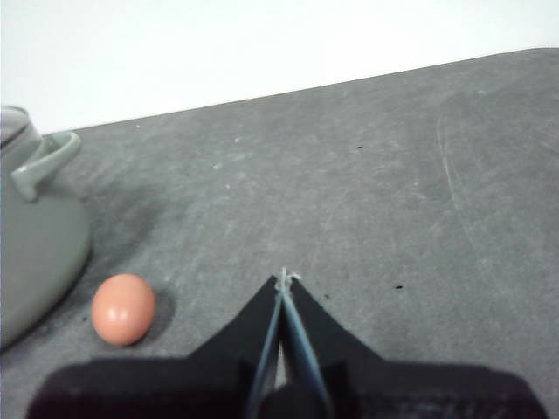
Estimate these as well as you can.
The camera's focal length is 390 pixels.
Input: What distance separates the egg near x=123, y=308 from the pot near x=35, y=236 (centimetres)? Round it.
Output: Just about 9 centimetres.
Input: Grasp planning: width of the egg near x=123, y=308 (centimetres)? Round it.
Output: Best guess: 4 centimetres.
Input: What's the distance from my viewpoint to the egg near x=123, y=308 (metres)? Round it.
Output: Close to 0.27 metres.
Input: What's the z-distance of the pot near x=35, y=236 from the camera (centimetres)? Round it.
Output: It's about 30 centimetres away.
